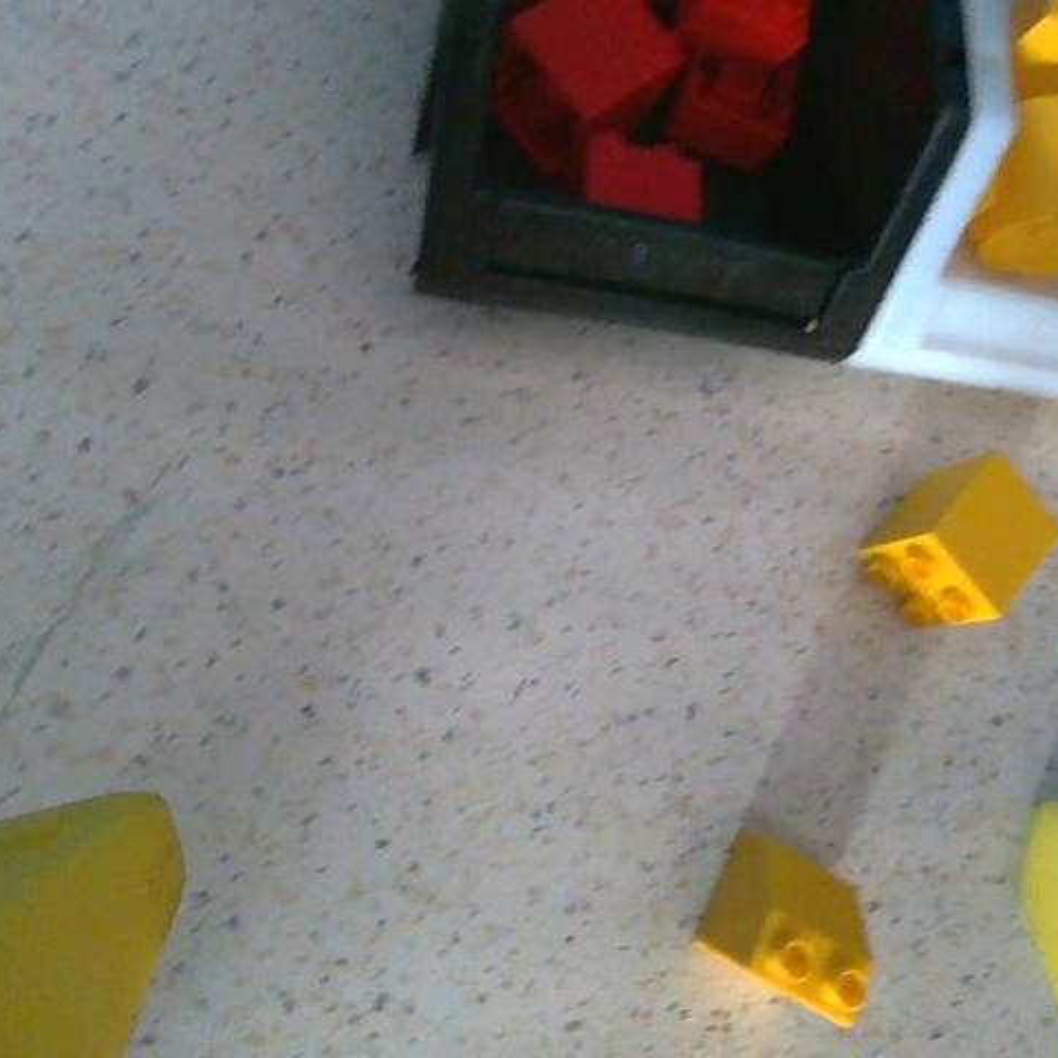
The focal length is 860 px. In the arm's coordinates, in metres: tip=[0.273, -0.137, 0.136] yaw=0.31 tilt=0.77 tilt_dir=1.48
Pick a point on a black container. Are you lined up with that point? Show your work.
Black container: pixel (631, 261)
Where the gripper would land, going straight down: (418, 773)
Offset right in the picture ≈ 0.039 m
Offset up in the picture ≈ 0.122 m
Picture right, in the arm's axes = (cos(yaw), sin(yaw)) = (cos(0.31), sin(0.31)) = (0.952, 0.305)
Picture up, in the arm's axes = (-sin(yaw), cos(yaw)) = (-0.305, 0.952)
Move = offset right * picture right + offset up * picture up = 0.039 * (0.952, 0.305) + 0.122 * (-0.305, 0.952) = (0.000, 0.128) m
New position = tip + move = (0.273, -0.137) + (0.000, 0.128) = (0.273, -0.009) m
Length of the move = sqrt(0.000^2 + 0.128^2) = 0.128 m
Lined up (within 0.02 m)? 0.128 >= 0.02, so no
